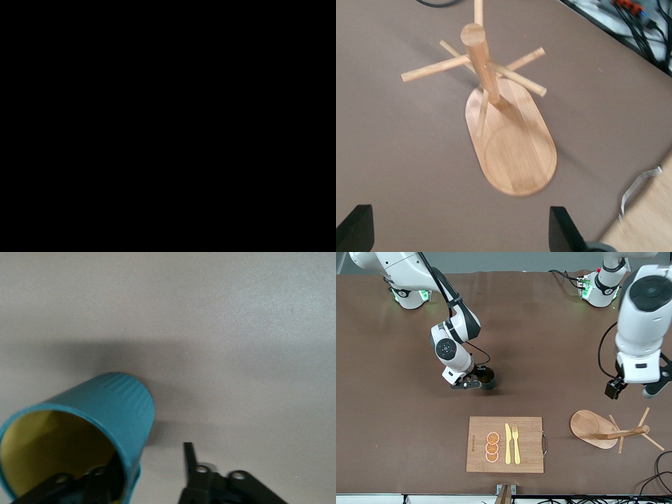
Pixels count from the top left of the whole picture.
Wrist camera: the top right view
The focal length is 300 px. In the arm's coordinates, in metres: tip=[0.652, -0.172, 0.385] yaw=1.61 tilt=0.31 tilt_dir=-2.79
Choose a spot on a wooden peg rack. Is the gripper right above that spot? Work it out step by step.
Wooden peg rack: at (497, 118)
Spot straight below the gripper: (495, 187)
Gap right in the picture ≈ 0.006 m
Gap up in the picture ≈ 0.124 m
Picture right, in the arm's axes = (cos(yaw), sin(yaw)) = (cos(1.61), sin(1.61)) = (-0.039, 0.999)
Picture up, in the arm's axes = (-sin(yaw), cos(yaw)) = (-0.999, -0.039)
Move = gap right × picture right + gap up × picture up = 0.006 × (-0.039, 0.999) + 0.124 × (-0.999, -0.039) = (-0.124, 0.001) m
Target = tip + move = (0.652, -0.172) + (-0.124, 0.001) = (0.528, -0.171) m
Distance to move = √((-0.124)² + 0.001²) = 0.124 m
Lined up (within 0.02 m)? 0.124 ≥ 0.02, so no
